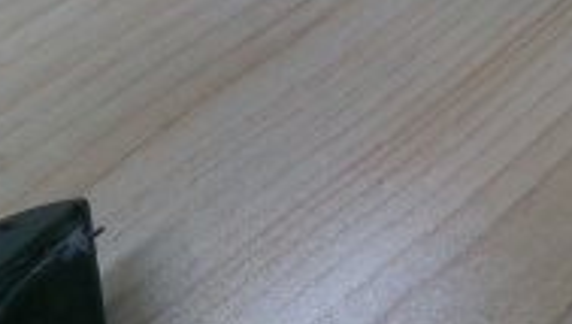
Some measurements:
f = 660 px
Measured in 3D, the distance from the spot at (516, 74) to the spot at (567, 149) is 0.017m.
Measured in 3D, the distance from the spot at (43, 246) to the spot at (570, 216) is 0.075m.
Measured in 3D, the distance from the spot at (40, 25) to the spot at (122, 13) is 0.015m.
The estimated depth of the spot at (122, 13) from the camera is 0.125m.
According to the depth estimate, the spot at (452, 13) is 0.119m from the camera.
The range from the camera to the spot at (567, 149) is 0.104m.
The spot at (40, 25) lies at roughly 0.126m from the camera.
